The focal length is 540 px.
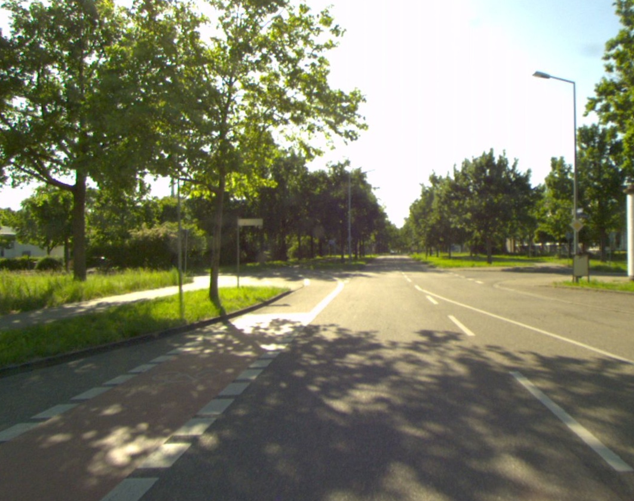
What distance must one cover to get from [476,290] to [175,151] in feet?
42.1

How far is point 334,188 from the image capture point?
59.3 meters

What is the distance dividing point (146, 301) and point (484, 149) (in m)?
39.4

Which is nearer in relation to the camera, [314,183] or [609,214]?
[609,214]

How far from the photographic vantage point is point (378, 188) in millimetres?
72210

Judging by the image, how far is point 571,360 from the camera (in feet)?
25.8

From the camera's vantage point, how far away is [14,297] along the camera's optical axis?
1730cm

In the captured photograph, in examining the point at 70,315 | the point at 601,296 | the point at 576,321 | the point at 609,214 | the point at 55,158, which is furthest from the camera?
the point at 609,214

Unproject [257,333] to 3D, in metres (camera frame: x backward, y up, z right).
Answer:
(-11.73, -1.78, -1.16)

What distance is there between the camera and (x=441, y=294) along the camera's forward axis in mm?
19770

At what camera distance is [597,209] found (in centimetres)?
4492

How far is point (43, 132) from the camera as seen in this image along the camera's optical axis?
2009 centimetres

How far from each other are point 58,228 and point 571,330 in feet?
129

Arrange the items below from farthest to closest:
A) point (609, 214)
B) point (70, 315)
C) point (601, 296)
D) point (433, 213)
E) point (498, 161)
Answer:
point (433, 213) > point (498, 161) > point (609, 214) > point (601, 296) > point (70, 315)

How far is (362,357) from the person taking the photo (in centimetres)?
864

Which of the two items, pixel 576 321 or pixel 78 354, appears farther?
pixel 576 321

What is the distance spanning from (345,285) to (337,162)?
37.3 meters

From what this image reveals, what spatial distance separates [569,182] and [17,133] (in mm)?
40169

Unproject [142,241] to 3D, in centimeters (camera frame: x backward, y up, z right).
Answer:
(-4165, 68, -1251)

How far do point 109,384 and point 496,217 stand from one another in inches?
1696

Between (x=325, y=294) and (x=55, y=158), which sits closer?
(x=325, y=294)

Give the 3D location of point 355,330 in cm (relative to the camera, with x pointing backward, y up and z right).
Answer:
(-1135, -169, 87)

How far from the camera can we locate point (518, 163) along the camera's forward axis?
48555mm
